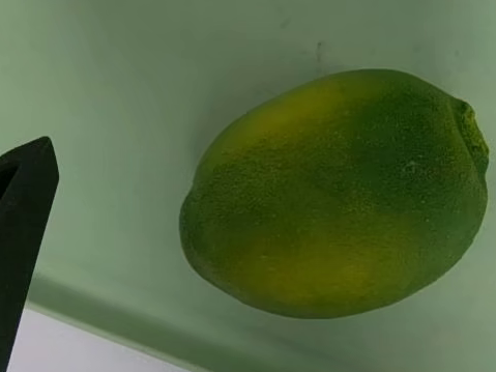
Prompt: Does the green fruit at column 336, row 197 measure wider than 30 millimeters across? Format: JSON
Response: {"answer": true}

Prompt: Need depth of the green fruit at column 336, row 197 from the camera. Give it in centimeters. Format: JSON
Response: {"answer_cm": 16.2}

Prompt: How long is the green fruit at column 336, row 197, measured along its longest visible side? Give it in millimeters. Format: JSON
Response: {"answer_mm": 86}

